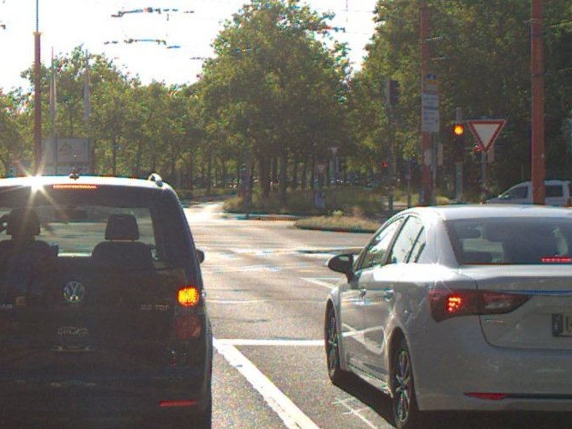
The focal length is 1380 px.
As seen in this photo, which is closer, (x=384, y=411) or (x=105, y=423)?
(x=105, y=423)

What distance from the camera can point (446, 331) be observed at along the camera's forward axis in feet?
28.4

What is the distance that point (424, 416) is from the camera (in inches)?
355

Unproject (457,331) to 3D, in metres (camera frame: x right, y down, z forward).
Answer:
(1.02, 0.67, 8.57)

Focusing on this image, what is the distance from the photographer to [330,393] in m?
11.1

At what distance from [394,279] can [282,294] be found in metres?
12.6

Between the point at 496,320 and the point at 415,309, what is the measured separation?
30.4 inches

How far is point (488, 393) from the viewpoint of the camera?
8455 mm

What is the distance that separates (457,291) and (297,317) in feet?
31.5

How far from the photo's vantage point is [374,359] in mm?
10495

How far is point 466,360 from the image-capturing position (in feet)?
27.9

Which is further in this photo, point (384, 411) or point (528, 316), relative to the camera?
point (384, 411)

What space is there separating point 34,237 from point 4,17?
24.9 m

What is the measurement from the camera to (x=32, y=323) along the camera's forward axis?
780 cm

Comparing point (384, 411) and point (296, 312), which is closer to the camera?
point (384, 411)

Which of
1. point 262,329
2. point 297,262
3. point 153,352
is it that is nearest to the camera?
point 153,352

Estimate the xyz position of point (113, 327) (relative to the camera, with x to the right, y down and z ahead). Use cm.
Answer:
(-99, 62, 797)

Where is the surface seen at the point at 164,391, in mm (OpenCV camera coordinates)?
(-694, 965, 7892)

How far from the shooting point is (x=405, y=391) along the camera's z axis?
9.53 metres

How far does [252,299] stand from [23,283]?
13761 millimetres

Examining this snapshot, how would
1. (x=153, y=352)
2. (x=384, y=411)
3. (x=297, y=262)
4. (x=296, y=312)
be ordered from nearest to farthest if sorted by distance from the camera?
(x=153, y=352)
(x=384, y=411)
(x=296, y=312)
(x=297, y=262)

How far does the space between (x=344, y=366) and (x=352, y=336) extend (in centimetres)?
64

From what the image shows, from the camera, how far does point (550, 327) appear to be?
338 inches
